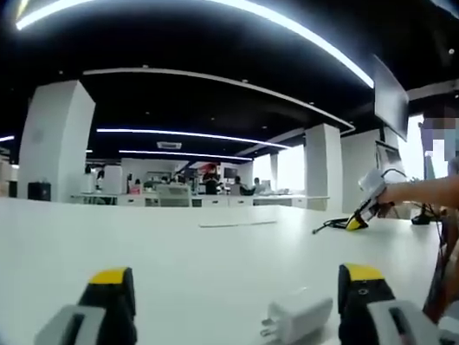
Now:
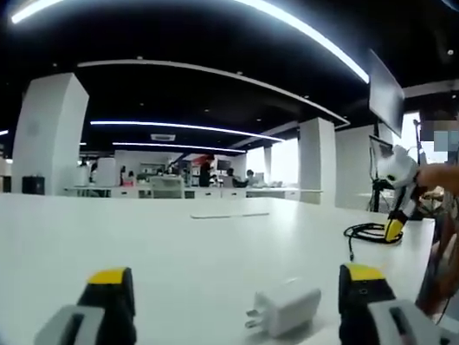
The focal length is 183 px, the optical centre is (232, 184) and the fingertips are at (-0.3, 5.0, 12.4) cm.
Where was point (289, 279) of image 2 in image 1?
[301, 288]
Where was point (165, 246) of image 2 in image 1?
[174, 255]
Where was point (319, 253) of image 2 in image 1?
[327, 261]
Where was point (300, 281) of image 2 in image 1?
[312, 290]
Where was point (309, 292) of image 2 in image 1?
[321, 301]
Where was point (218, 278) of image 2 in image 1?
[228, 287]
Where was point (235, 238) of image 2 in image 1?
[244, 247]
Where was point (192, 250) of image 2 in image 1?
[201, 258]
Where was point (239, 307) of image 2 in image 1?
[251, 316]
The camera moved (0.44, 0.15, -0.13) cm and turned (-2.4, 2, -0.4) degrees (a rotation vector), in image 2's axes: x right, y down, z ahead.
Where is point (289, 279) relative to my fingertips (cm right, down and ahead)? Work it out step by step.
Same point in image 1: (301, 288)
Lens distortion: too large to triangulate
Depth ≈ 20.2 cm
Right of the camera ≈ 7.3 cm
Down from the camera ≈ 12.1 cm
From the fingertips = (right, down, depth) − fingertips = (7.3, 12.1, 20.2) − (-0.3, 5.0, 12.4) = (7.6, 7.1, 7.8) cm
Between the fingers? no
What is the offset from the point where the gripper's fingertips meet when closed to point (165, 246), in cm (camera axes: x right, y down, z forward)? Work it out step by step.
Same point in image 1: (174, 255)
Lens distortion: small
With the camera's turn undone = (174, 255) rotated by (2.4, -2, 0.4) degrees = (167, 247)
Disparity in x = 167 − 165 = 2 px, too small to triangulate
Depth ≈ 30.9 cm
Right of the camera ≈ -12.4 cm
Down from the camera ≈ 11.5 cm
From the fingertips = (right, down, depth) − fingertips = (-12.4, 11.5, 30.9) − (-0.3, 5.0, 12.4) = (-12.1, 6.5, 18.5) cm
Between the fingers? no
